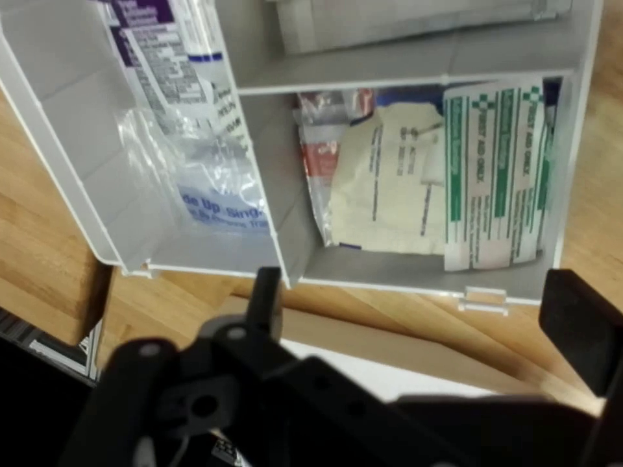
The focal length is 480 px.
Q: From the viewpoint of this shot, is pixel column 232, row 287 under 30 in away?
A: Yes
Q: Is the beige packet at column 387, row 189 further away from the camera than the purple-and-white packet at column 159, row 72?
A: No
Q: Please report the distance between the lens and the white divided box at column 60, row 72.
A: 8.0 in
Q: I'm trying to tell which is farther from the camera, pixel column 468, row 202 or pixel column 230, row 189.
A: Pixel column 230, row 189
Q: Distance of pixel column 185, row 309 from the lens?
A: 13.5 in
